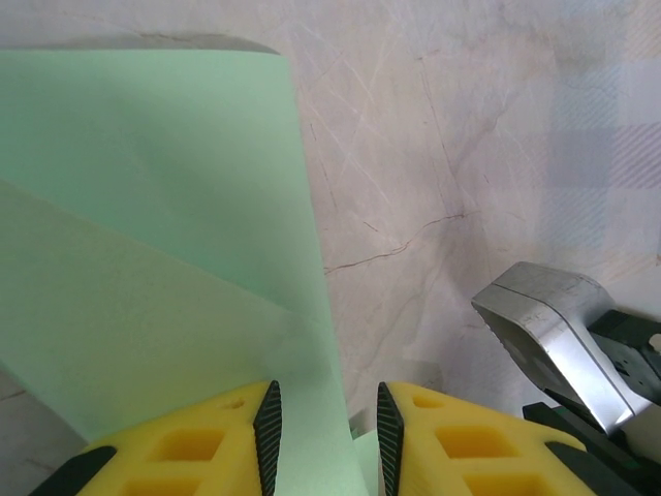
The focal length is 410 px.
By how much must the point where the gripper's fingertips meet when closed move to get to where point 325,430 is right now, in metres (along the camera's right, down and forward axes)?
(0.000, 0.014, 0.017)

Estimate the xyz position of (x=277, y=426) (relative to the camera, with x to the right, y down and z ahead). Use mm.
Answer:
(-10, 39, 88)

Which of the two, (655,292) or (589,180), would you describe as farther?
(589,180)

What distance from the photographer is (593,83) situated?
24.9 cm

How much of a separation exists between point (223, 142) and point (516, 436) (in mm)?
74

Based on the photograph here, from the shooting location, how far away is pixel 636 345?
92mm

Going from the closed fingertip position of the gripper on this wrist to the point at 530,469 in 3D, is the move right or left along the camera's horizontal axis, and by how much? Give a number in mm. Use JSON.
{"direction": "right", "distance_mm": 28}

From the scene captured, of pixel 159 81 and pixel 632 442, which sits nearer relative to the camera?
pixel 159 81

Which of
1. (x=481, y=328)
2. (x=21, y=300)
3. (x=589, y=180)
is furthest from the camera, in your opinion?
(x=589, y=180)

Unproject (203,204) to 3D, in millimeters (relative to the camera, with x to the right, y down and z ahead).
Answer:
(-24, -9, 79)

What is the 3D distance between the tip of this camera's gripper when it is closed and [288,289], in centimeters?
2.7

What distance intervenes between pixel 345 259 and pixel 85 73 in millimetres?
72

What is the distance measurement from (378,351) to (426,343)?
0.027 metres

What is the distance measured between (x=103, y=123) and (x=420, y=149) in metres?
0.094

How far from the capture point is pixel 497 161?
16.8 centimetres

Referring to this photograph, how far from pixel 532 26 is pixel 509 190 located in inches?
2.96

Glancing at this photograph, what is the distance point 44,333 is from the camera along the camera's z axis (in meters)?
0.064

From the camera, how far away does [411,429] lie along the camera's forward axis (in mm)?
67

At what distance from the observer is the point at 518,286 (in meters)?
0.125

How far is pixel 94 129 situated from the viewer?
0.065 metres

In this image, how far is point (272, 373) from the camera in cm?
9.5

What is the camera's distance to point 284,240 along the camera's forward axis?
0.094 metres

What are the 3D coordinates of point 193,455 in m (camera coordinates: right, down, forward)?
(-0.023, 0.037, 0.072)

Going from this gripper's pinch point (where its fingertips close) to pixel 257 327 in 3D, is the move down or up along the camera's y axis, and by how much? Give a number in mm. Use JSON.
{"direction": "up", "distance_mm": 18}

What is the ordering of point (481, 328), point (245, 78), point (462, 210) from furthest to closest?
point (481, 328) → point (462, 210) → point (245, 78)

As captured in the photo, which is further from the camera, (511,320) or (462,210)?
(462,210)

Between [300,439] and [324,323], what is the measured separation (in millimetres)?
30
